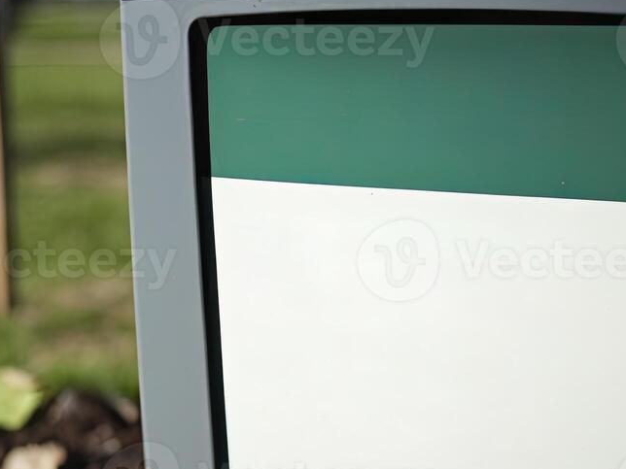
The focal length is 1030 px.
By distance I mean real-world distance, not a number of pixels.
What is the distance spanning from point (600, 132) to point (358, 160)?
0.35m

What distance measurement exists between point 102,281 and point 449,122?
357cm

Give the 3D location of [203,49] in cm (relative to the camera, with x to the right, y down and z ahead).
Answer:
(-17, -29, 164)

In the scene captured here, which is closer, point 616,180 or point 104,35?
point 616,180

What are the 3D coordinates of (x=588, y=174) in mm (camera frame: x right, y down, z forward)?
(388, -84, 1523)

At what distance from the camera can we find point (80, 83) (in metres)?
13.4

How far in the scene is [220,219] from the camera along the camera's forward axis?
1.69 meters

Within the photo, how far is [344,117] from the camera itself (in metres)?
1.62

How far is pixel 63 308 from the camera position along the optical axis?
440 centimetres

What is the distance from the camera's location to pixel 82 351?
386cm

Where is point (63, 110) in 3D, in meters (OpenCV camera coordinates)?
(-2.61, -1.30, 10.67)

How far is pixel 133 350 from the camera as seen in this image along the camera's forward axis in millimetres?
3992

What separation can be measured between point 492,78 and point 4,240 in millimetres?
2953

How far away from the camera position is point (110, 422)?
2827 mm

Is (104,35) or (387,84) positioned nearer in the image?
(387,84)

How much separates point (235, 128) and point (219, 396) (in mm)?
459

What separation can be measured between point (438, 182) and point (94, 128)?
822cm

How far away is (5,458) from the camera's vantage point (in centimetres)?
260

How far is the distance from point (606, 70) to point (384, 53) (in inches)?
12.4

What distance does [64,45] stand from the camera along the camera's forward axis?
2048cm
